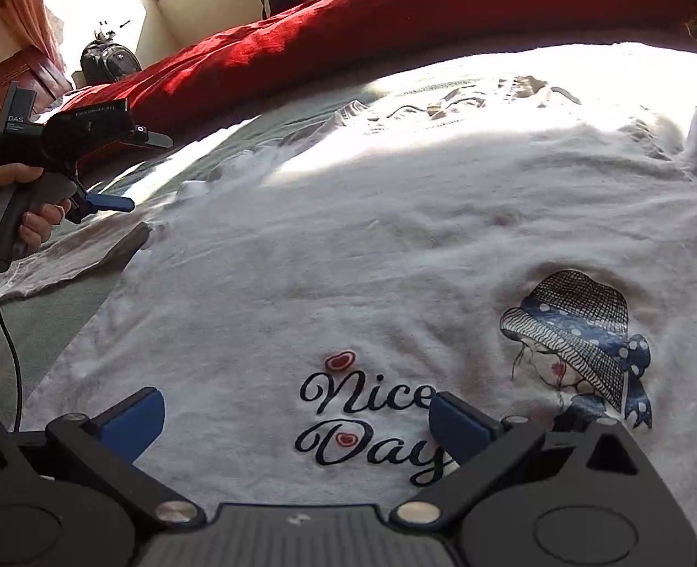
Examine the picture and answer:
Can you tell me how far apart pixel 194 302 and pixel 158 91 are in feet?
2.234

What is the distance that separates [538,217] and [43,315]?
46.8cm

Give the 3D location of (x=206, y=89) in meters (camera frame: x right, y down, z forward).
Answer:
(-0.260, -0.374, 0.689)

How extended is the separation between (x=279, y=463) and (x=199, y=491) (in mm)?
41

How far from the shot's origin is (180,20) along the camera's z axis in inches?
84.13

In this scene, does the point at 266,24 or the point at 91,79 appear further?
the point at 91,79

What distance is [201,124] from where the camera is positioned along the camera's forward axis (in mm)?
730

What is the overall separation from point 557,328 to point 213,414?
0.170 metres

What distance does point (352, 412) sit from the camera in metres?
0.171

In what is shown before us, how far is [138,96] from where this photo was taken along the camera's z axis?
0.751 meters

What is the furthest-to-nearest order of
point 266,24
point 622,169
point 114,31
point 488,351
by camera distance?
point 114,31 > point 266,24 > point 622,169 > point 488,351

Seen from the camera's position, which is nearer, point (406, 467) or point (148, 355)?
point (406, 467)

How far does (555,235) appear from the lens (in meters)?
0.203

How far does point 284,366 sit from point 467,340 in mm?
90

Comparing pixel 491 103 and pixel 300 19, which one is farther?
pixel 300 19

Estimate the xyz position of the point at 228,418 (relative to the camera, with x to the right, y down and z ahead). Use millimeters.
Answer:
(-58, 66, 187)

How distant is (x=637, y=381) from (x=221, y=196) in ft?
1.174

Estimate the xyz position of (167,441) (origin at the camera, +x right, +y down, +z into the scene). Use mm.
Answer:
(-92, 82, 186)

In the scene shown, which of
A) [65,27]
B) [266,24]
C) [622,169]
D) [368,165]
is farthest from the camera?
[65,27]

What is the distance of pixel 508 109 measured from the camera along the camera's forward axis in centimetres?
32.6

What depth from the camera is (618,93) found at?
321mm

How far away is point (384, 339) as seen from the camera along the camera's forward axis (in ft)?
0.630

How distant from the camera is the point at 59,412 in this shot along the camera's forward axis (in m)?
0.225
